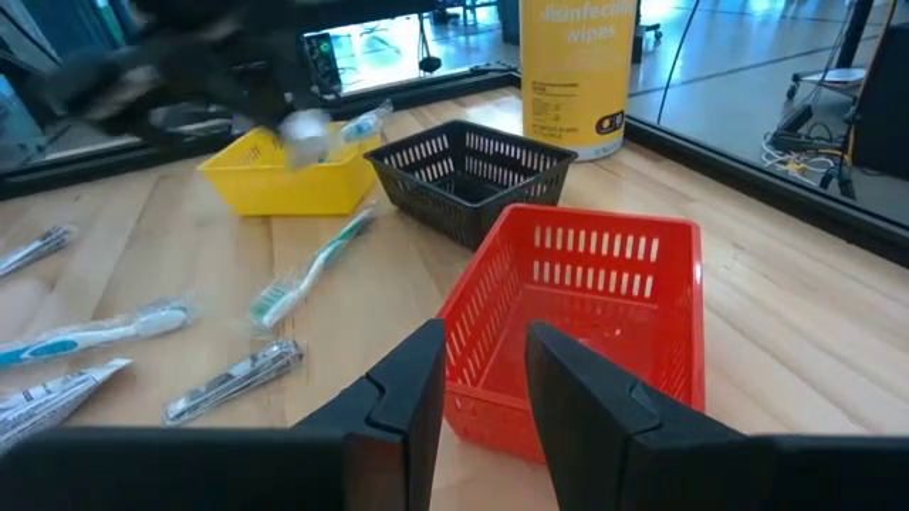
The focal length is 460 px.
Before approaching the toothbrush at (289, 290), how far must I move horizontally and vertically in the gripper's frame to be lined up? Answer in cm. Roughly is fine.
Left 13 cm, down 8 cm
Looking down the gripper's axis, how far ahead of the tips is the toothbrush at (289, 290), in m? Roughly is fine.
0.20 m
